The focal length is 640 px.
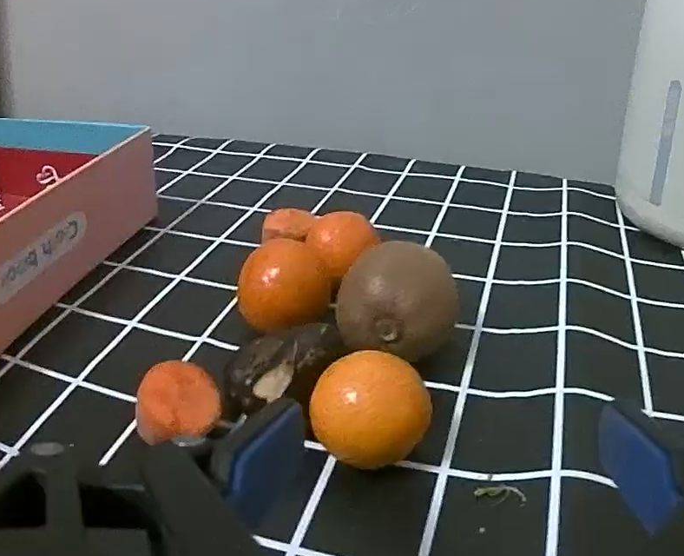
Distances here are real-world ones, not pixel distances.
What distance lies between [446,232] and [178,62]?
1.128ft

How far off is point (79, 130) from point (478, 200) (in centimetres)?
27.6

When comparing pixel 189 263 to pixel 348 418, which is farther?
pixel 189 263

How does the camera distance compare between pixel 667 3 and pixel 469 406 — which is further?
pixel 667 3

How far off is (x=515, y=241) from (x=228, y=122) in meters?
0.324

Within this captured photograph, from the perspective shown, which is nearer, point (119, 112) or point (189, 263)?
point (189, 263)

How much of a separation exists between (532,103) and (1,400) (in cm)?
42.6

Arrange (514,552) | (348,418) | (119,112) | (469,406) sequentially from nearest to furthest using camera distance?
(514,552) < (348,418) < (469,406) < (119,112)

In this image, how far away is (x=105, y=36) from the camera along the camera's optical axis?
1.964 feet

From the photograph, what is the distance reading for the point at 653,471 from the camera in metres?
0.094

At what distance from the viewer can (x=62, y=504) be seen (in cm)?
7.6

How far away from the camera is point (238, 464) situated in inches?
3.93

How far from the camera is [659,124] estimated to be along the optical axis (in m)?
0.346

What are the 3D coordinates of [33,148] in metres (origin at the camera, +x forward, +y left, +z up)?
(0.414, 0.221, 0.088)

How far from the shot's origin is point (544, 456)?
21.6 cm

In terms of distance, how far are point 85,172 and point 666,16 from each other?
341 mm

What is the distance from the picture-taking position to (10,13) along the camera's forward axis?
2.074ft

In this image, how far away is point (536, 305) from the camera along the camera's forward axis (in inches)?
12.18

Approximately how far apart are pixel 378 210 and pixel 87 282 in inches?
7.42

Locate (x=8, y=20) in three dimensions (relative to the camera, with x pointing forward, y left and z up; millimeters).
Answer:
(637, 400, 287)

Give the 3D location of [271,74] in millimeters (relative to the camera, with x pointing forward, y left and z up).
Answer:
(554, 67, 179)

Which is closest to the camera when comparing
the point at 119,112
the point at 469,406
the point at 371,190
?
the point at 469,406

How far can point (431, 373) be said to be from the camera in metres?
0.268
